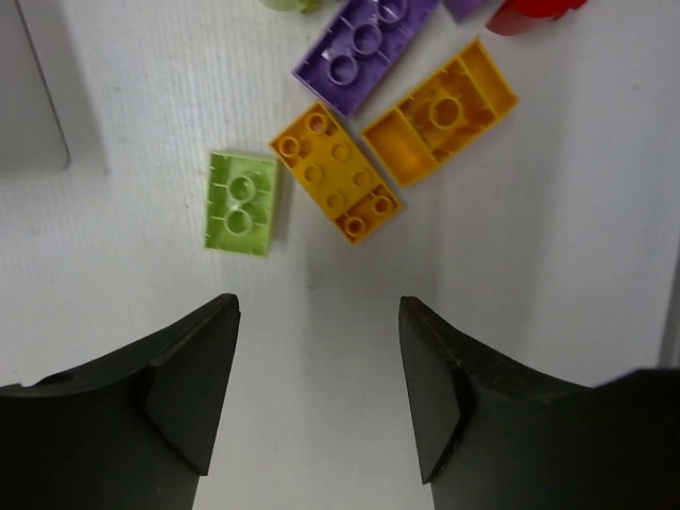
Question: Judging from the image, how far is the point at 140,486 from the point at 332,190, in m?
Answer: approx. 0.145 m

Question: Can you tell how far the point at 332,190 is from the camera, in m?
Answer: approx. 0.197 m

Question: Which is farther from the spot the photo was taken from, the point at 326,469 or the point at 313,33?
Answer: the point at 326,469

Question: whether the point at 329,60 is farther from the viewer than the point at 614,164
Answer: no

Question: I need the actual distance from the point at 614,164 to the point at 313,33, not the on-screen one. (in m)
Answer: approx. 0.165 m

